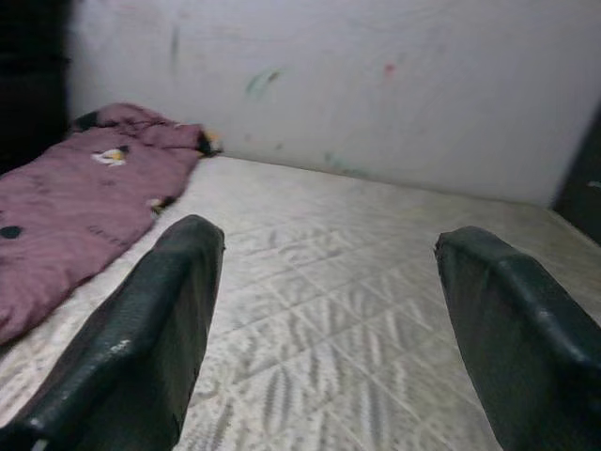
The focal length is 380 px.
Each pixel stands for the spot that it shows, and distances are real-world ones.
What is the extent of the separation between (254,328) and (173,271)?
62.9 cm

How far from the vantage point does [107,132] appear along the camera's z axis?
1307 millimetres

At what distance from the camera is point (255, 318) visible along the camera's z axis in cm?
69.1

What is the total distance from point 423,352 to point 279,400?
0.917 ft

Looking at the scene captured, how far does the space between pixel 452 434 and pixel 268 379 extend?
0.897 feet

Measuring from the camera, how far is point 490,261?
0.252 feet

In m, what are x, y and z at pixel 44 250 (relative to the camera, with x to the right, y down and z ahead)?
(-0.498, 0.056, 0.739)

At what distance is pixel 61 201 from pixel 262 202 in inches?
20.04

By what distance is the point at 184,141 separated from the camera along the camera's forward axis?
4.275 ft

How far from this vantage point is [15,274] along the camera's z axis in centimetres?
65.7

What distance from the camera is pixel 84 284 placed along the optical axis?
707 millimetres

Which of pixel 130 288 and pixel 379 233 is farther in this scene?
pixel 379 233

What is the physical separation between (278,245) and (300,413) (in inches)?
17.60

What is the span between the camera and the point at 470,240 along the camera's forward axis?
0.296 ft

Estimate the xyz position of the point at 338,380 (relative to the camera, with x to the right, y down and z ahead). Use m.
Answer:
(0.058, 0.248, 0.597)

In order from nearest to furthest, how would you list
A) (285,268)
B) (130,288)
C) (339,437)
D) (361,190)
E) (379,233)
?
(130,288) < (339,437) < (285,268) < (379,233) < (361,190)

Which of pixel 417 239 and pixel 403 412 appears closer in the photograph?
pixel 403 412

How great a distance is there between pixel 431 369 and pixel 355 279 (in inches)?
10.08

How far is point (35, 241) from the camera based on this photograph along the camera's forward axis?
0.77 metres

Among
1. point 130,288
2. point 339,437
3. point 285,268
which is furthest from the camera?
point 285,268

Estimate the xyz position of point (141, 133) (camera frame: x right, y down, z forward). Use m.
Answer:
(-0.555, -0.303, 1.323)

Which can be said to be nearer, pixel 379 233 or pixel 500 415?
pixel 500 415

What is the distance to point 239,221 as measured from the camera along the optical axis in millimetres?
1004
